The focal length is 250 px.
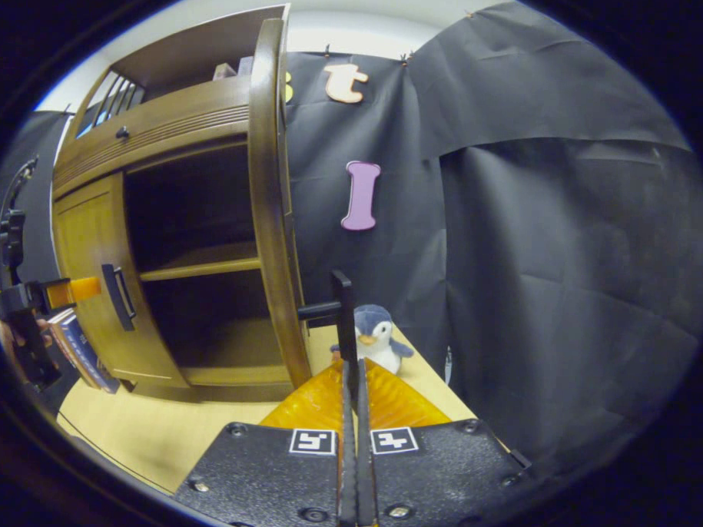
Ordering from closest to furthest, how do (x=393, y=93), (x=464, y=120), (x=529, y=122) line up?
(x=529, y=122)
(x=464, y=120)
(x=393, y=93)

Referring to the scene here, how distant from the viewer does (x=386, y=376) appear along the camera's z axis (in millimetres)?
114

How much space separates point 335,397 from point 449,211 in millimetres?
914

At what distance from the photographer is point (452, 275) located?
91.6 cm

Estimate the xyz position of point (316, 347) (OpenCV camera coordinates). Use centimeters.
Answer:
(-10.1, 28.0, 67.9)

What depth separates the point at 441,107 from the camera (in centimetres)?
66.7

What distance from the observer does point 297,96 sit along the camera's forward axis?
0.790m

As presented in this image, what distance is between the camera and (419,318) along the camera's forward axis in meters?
1.066

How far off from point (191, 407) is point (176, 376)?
0.450ft

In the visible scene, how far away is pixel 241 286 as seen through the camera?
2.239ft

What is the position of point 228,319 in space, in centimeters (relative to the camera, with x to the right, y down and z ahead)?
(-38.4, 20.0, 68.3)

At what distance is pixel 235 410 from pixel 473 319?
2.642 feet

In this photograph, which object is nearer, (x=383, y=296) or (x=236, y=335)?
(x=236, y=335)

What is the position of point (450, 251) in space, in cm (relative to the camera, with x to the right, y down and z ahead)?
(38.8, -5.3, 90.8)

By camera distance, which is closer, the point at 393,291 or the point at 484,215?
the point at 484,215

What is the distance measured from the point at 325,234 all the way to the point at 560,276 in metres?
0.830

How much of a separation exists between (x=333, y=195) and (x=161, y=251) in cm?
66.3

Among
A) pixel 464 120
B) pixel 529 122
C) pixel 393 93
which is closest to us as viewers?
pixel 529 122

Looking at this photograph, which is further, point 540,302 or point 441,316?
point 441,316

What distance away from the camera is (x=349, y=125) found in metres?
0.865

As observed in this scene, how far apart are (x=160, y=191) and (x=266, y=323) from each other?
1.758 ft

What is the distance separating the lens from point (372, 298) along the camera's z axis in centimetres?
108.8

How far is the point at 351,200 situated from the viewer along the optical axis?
3.108 feet
